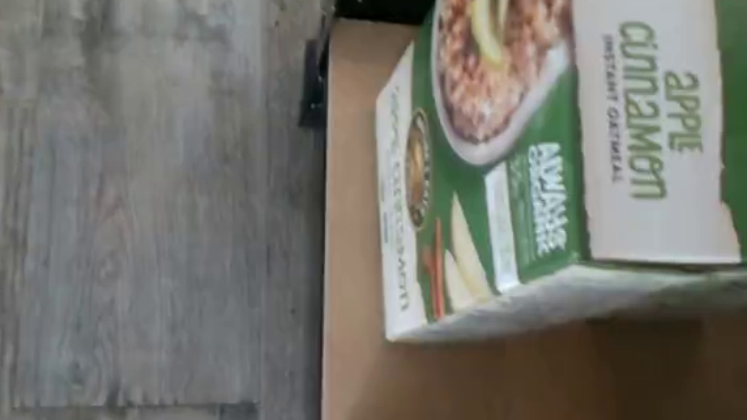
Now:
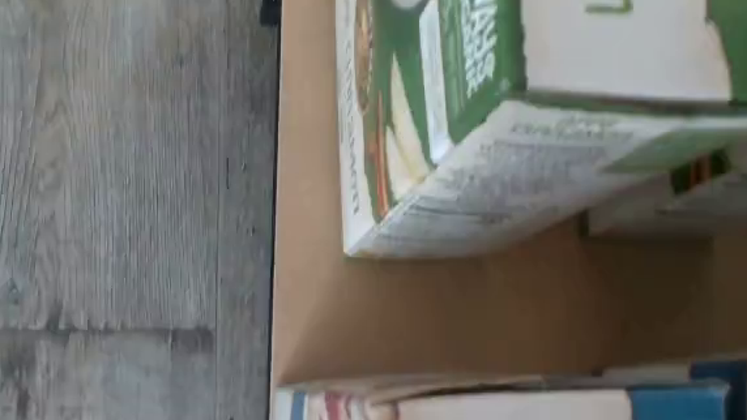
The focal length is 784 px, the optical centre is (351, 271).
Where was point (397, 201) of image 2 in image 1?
[455, 311]
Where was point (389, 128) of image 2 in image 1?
[449, 253]
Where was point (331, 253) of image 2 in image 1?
[372, 338]
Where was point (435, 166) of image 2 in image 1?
[499, 294]
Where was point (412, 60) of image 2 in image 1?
[475, 205]
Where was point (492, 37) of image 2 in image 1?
[563, 217]
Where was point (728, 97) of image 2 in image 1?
[738, 260]
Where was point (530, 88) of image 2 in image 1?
[594, 257]
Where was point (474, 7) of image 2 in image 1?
[545, 189]
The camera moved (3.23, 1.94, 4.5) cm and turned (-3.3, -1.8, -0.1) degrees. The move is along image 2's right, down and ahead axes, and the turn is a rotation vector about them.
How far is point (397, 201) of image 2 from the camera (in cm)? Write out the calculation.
In image 1: (455, 311)
Lens distortion: small
Without the rotation = (455, 311) rotated by (3.3, 1.8, 0.1) degrees = (480, 266)
Disparity in x = 480 − 397 = 83 px
Pixels from centre = 480 − 351 = 129 px
Depth = (focal length × move right − pixels from centre × move ahead) / disparity = (784 × 3.23 − 129 × 4.5) / 83 = (2532.32 − 580.5) / 83 = 1951.82 / 83 = 23.5 cm
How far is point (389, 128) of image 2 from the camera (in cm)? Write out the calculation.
In image 1: (449, 253)
Lens distortion: small
Without the rotation = (449, 253) rotated by (3.3, 1.8, 0.1) degrees = (475, 208)
Disparity in x = 475 − 389 = 86 px
Pixels from centre = 475 − 351 = 124 px
Depth = (focal length × move right − pixels from centre × move ahead) / disparity = (784 × 3.23 − 124 × 4.5) / 86 = (2532.32 − 558) / 86 = 1974.32 / 86 = 23.0 cm
